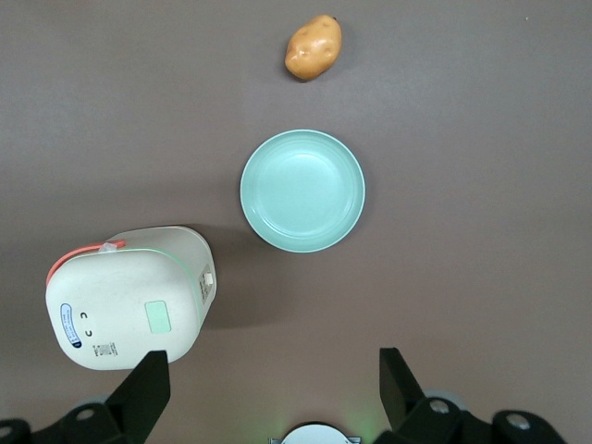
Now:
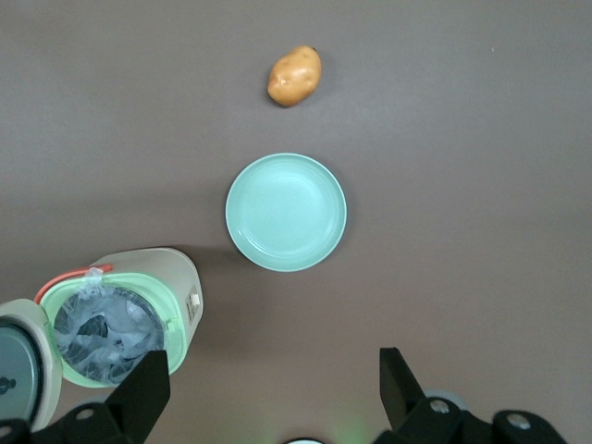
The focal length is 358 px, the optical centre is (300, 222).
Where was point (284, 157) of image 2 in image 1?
[301, 134]
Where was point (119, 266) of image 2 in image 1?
[133, 243]
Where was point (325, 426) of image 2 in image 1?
[337, 411]
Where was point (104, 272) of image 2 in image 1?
[118, 247]
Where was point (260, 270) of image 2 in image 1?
[275, 250]
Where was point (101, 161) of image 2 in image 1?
[114, 136]
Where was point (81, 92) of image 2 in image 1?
[94, 64]
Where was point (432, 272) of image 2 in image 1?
[453, 256]
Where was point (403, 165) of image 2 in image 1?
[426, 143]
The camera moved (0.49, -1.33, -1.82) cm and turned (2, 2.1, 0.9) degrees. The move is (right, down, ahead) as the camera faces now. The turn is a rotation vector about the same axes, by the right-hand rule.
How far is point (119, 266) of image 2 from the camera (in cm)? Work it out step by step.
In image 1: (133, 243)
Lens distortion: small
With the camera's turn undone = (133, 243) rotated by (-2, -2.1, -0.9) degrees = (117, 259)
Parallax in y = 259 - 266 = -7 px, too small to triangulate
Depth by eye ≈ 48.8 cm
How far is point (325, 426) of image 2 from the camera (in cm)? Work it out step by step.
In image 1: (337, 411)
Lens distortion: small
With the camera's turn undone = (337, 411) rotated by (-2, -2.1, -0.9) degrees = (327, 426)
Parallax in x = 327 - 325 = 2 px, too small to triangulate
Depth by eye ≈ 71.5 cm
